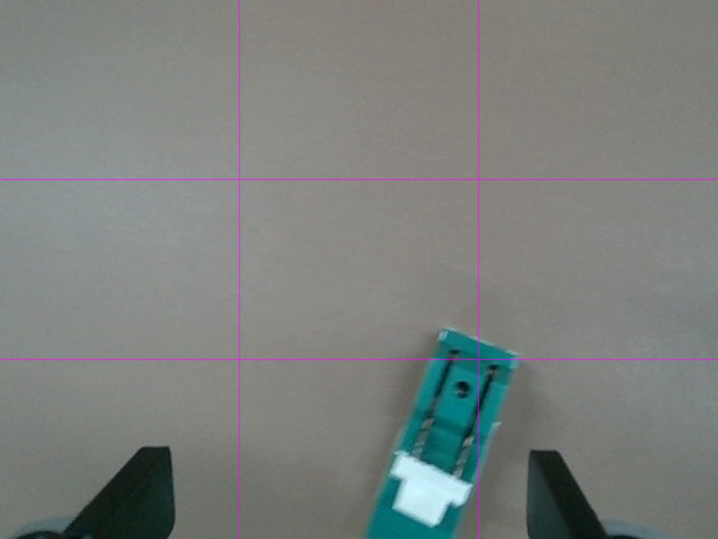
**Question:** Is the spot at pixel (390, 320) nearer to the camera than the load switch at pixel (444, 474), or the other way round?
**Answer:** the load switch at pixel (444, 474)

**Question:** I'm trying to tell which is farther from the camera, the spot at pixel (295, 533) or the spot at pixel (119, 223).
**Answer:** the spot at pixel (119, 223)

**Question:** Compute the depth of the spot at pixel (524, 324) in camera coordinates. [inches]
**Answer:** 13.8 in

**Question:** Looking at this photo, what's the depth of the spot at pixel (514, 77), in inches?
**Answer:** 15.2 in

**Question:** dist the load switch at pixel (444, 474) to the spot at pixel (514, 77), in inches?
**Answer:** 9.8 in

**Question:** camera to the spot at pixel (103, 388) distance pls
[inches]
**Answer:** 15.1 in

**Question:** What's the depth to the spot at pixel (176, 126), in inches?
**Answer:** 16.4 in

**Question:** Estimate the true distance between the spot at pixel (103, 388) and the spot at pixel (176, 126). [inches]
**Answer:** 7.0 in

